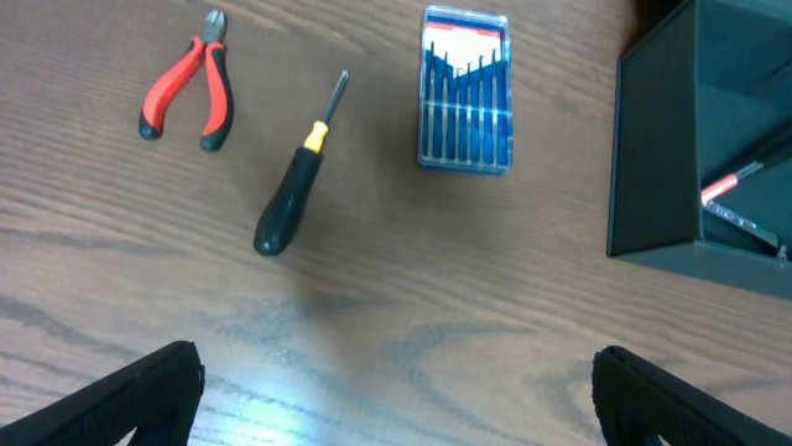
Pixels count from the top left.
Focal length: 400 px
Teleop check — nudging the hand 0.34 m forward, would it still be short of the screwdriver located at 276,228?
=> no
Left or right of the claw is the screwdriver located at 276,228?
=> Left, as far as I can tell.
